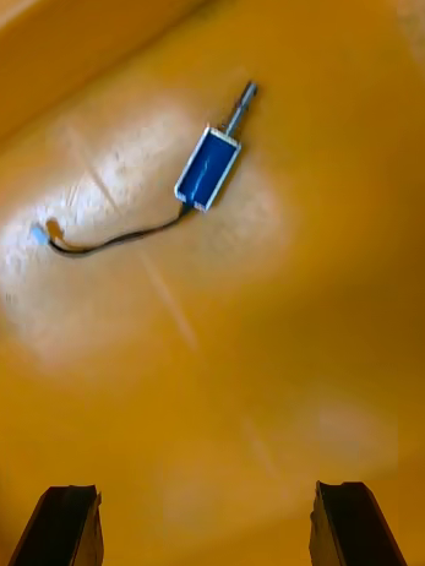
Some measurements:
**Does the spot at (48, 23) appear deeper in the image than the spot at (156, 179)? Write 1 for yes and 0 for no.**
0

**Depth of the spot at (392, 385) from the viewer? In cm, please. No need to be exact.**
21

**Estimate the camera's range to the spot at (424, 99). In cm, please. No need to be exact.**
19

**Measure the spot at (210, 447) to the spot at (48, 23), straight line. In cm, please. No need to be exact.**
19

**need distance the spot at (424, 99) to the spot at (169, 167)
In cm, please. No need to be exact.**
11

